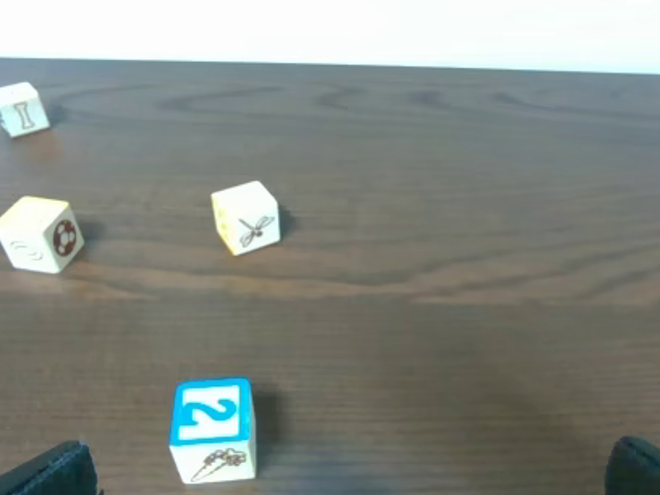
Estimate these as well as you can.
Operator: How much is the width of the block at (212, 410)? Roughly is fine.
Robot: 3 centimetres
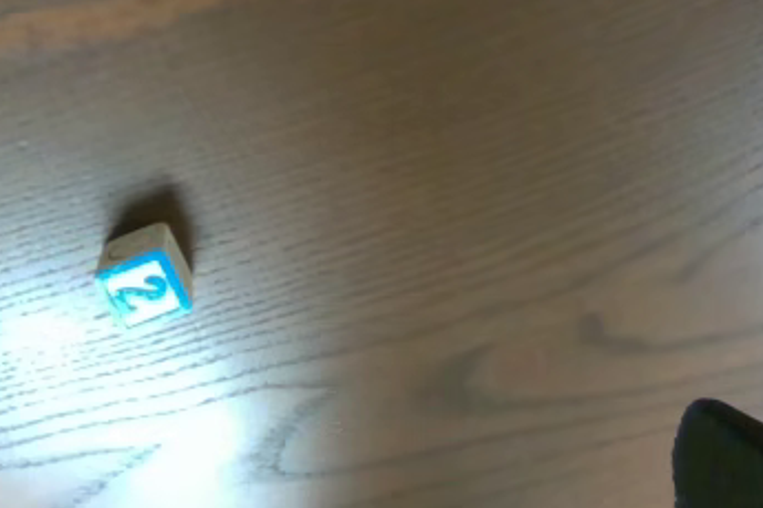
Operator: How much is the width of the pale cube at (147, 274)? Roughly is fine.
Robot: 3 centimetres
